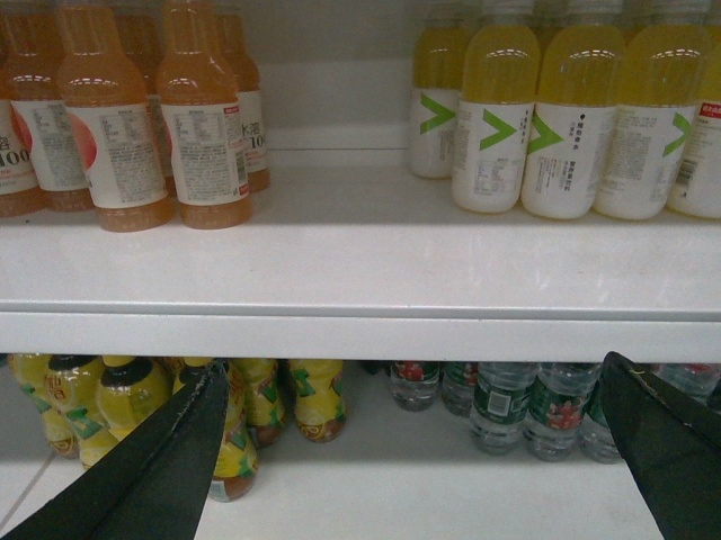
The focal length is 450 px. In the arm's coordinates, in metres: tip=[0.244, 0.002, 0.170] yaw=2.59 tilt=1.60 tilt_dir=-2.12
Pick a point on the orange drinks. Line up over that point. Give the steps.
Orange drinks: pixel (136, 125)
Going straight down, the gripper lands: below the image
Offset right in the image ≈ -0.197 m
Offset up in the image ≈ 0.311 m
Image right, in the arm's axes = (cos(yaw), sin(yaw)) = (cos(2.59), sin(2.59)) = (-0.852, 0.524)
Image up, in the arm's axes = (-sin(yaw), cos(yaw)) = (-0.524, -0.852)
Move = offset right · image right + offset up · image up = -0.197 · (-0.852, 0.524) + 0.311 · (-0.524, -0.852) = (0.005, -0.368) m
Target = tip + move = (0.244, 0.002) + (0.005, -0.368) = (0.249, -0.366) m
Distance to move = √(0.005² + (-0.368)²) = 0.368 m
Lined up before moving (within 0.02 m)? 0.368 ≥ 0.02, so no
